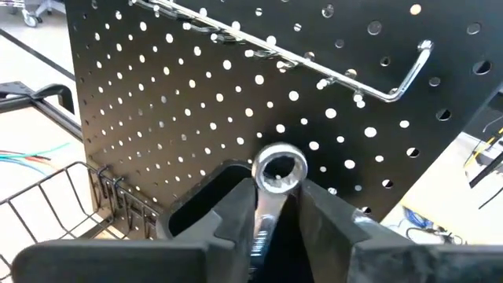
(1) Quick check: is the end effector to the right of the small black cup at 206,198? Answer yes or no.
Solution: yes
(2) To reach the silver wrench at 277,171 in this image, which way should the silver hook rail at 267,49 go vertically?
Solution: down
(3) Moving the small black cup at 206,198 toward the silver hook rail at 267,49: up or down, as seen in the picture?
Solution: up
